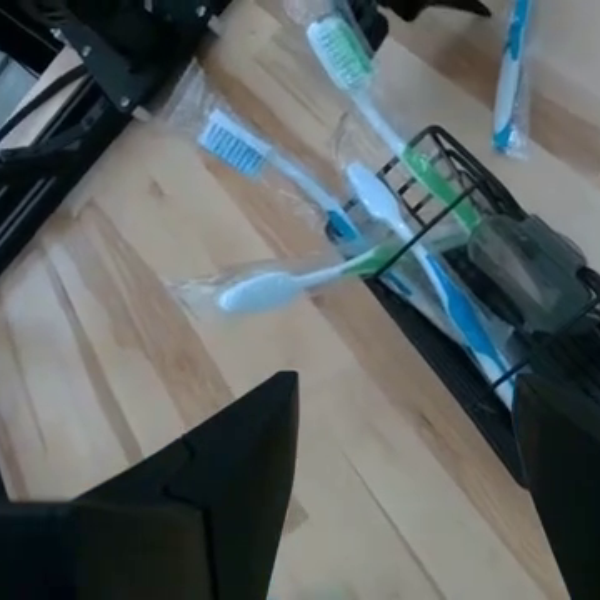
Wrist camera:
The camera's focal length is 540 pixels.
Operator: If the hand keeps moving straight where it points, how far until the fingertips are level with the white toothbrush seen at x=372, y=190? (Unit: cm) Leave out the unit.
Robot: 15.1
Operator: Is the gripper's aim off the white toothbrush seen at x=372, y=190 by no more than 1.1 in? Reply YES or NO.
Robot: YES.
